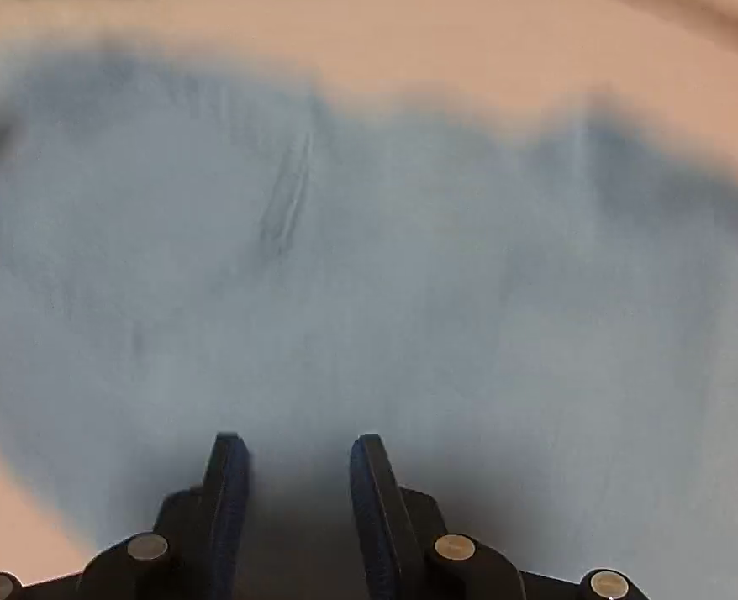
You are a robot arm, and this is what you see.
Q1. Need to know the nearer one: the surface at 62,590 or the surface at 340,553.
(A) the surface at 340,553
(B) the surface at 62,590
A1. B

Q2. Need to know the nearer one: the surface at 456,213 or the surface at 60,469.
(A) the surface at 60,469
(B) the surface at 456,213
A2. A

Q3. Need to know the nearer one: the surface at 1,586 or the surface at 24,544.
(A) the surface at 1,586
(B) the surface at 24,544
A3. A

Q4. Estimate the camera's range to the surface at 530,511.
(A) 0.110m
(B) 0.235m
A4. A

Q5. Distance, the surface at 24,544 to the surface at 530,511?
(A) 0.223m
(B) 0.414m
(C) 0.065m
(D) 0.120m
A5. D

